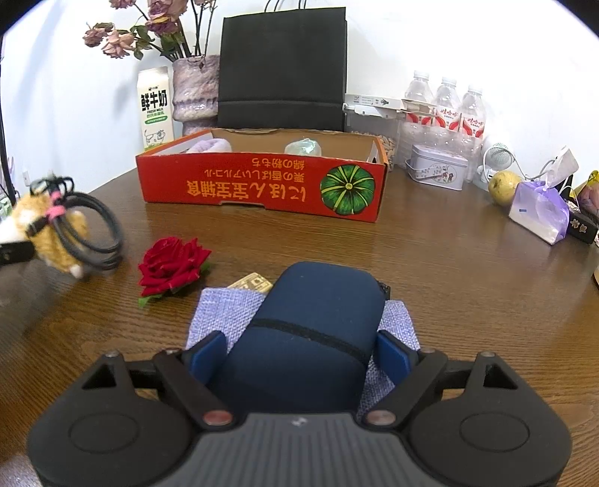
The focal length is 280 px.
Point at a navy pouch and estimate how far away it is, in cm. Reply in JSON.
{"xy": [315, 325], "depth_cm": 12.6}
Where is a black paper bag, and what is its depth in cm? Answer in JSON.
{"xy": [283, 63], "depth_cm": 41.1}
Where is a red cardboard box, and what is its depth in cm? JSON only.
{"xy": [344, 183], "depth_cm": 28.4}
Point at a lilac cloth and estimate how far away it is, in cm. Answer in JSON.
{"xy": [225, 310], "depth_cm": 16.9}
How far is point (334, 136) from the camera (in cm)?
45.6
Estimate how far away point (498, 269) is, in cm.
24.3
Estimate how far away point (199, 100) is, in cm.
47.3
